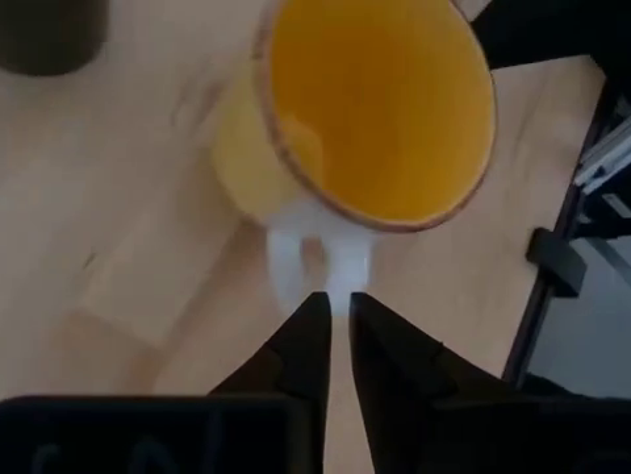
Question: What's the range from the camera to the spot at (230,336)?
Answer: 20.2 centimeters

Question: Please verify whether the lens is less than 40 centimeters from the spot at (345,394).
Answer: yes

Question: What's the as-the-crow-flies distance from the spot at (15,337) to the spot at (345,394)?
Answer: 15.5 centimeters

